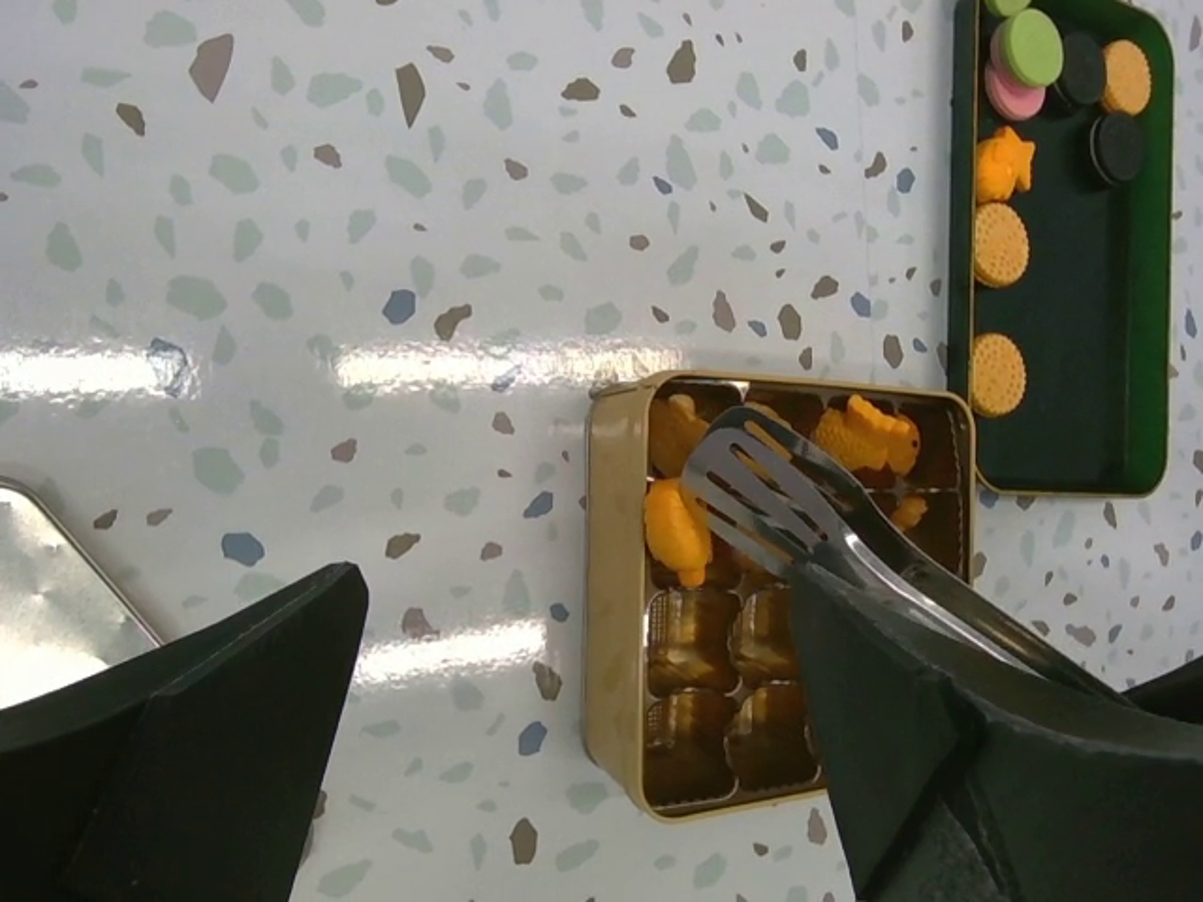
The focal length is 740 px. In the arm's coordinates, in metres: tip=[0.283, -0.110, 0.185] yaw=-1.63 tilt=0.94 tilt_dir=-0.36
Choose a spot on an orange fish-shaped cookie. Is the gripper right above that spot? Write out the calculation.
Orange fish-shaped cookie: at (1004, 155)
Going straight down, the gripper lands at: (435, 530)
Error right in the image ≈ 0.317 m
Error up in the image ≈ 0.210 m
Image right, in the arm's axes = (cos(yaw), sin(yaw)) = (cos(-1.63), sin(-1.63)) = (-0.059, -0.998)
Image up, in the arm's axes = (-sin(yaw), cos(yaw)) = (0.998, -0.059)
Move = error right × image right + error up × image up = 0.317 × (-0.059, -0.998) + 0.210 × (0.998, -0.059) = (0.191, -0.329) m
Goal = tip + move = (0.283, -0.110) + (0.191, -0.329) = (0.474, -0.439) m
Distance to move = √(0.191² + (-0.329)²) = 0.380 m
Lined up (within 0.02 m)? 0.380 ≥ 0.02, so no
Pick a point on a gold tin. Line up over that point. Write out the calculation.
Gold tin: at (696, 699)
Going straight down, the gripper lands at: (435, 530)
Error right in the image ≈ 0.113 m
Error up in the image ≈ -0.076 m
Image right, in the arm's axes = (cos(yaw), sin(yaw)) = (cos(-1.63), sin(-1.63)) = (-0.059, -0.998)
Image up, in the arm's axes = (-sin(yaw), cos(yaw)) = (0.998, -0.059)
Move = error right × image right + error up × image up = 0.113 × (-0.059, -0.998) + (-0.076) × (0.998, -0.059) = (-0.083, -0.108) m
Goal = tip + move = (0.283, -0.110) + (-0.083, -0.108) = (0.200, -0.218) m
Distance to move = √((-0.083)² + (-0.108)²) = 0.136 m
Lined up to begin with (within 0.02 m)? 0.136 ≥ 0.02, so no
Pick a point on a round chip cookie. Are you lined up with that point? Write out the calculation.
Round chip cookie: at (997, 371)
Going straight down, the gripper lands at: (435, 530)
Error right in the image ≈ 0.314 m
Error up in the image ≈ 0.086 m
Image right, in the arm's axes = (cos(yaw), sin(yaw)) = (cos(-1.63), sin(-1.63)) = (-0.059, -0.998)
Image up, in the arm's axes = (-sin(yaw), cos(yaw)) = (0.998, -0.059)
Move = error right × image right + error up × image up = 0.314 × (-0.059, -0.998) + 0.086 × (0.998, -0.059) = (0.067, -0.318) m
Goal = tip + move = (0.283, -0.110) + (0.067, -0.318) = (0.350, -0.428) m
Distance to move = √(0.067² + (-0.318)²) = 0.325 m
Lined up (within 0.02 m)? 0.325 ≥ 0.02, so no
